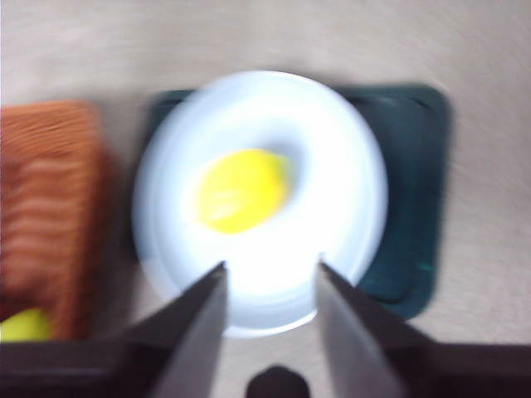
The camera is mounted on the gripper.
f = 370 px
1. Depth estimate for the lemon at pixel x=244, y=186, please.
24.7 cm
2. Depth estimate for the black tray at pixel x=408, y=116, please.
26.2 cm
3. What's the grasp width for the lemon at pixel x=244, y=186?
6.3 cm
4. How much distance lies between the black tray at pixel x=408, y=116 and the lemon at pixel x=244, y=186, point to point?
12.5 cm
